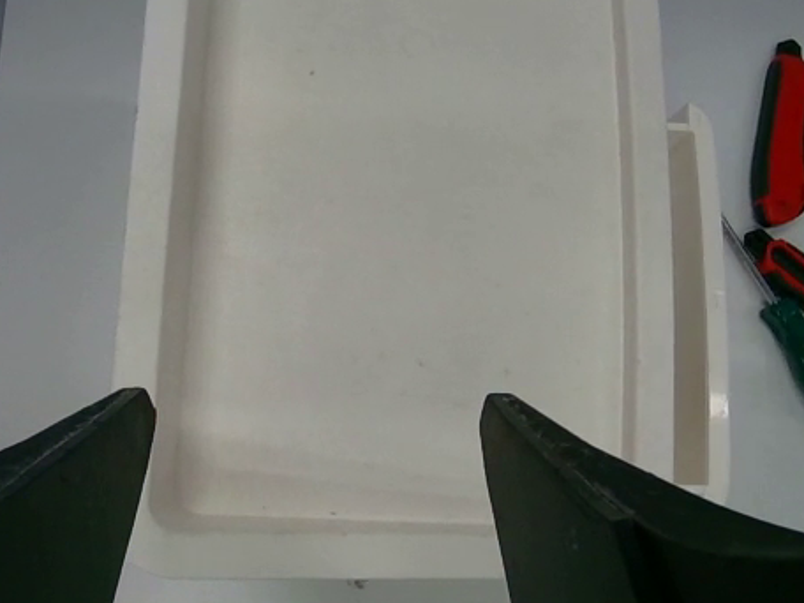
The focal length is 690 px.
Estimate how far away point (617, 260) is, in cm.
26.1
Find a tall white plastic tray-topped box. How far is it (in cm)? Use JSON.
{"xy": [401, 205], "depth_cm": 26.2}
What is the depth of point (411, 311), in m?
0.256
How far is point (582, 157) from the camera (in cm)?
26.7
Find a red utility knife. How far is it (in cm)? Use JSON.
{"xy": [780, 173], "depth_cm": 50.5}
